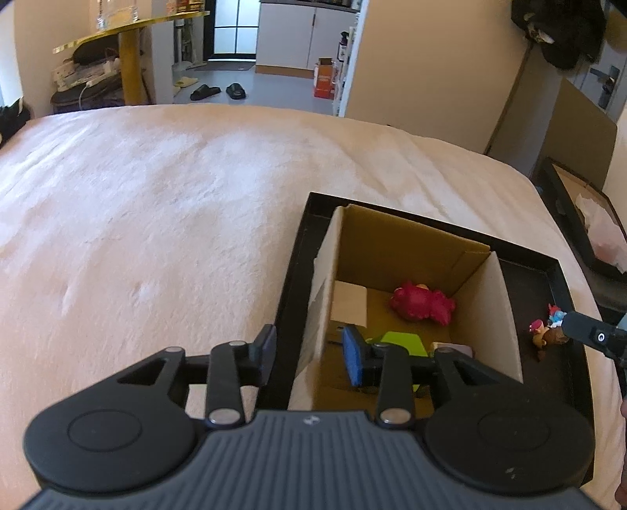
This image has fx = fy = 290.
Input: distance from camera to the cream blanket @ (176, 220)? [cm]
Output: 34.2 cm
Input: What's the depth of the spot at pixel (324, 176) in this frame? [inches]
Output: 17.4 in
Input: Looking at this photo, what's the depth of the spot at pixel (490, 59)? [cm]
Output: 105.2 cm
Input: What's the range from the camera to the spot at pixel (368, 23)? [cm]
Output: 104.9 cm
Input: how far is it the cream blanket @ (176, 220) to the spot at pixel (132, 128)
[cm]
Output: 37.7 cm
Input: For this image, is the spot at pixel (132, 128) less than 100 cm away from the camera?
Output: yes
